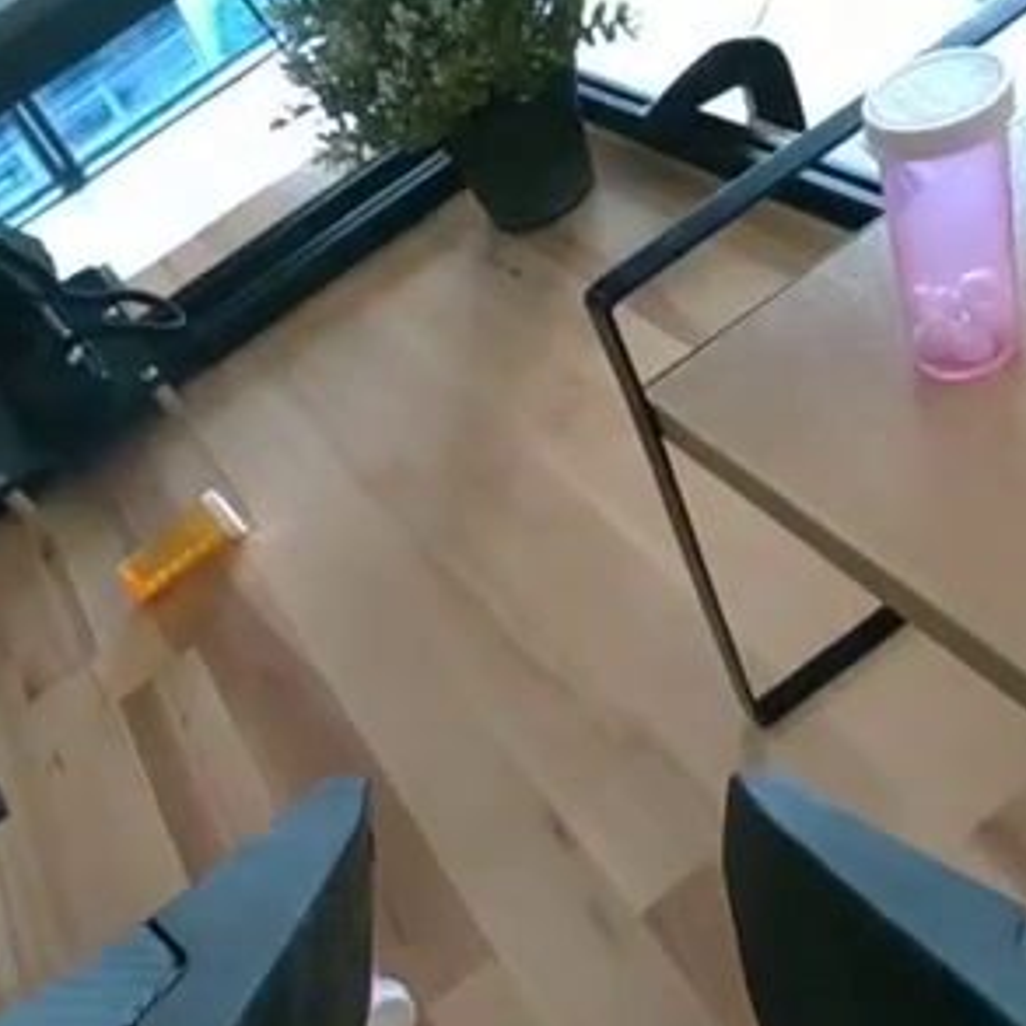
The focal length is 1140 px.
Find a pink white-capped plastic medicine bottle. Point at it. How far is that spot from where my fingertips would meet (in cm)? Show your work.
Where the fingertips would meet: pixel (572, 819), depth: about 10.9 cm
Pink white-capped plastic medicine bottle: pixel (940, 110), depth: about 20.7 cm
Forward = object depth - fingertip depth = 20.7 - 10.9 = 9.8 cm
Right of the fingertips: about 7.7 cm
Down from the fingertips: about -11.3 cm
Total distance = sqrt(forward^2 + right^2 + down^2) = sqrt(9.8^2 + 7.7^2 + (-11.3)^2) = 16.8 cm
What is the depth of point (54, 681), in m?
0.57
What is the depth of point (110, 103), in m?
3.46
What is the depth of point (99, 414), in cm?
67.9
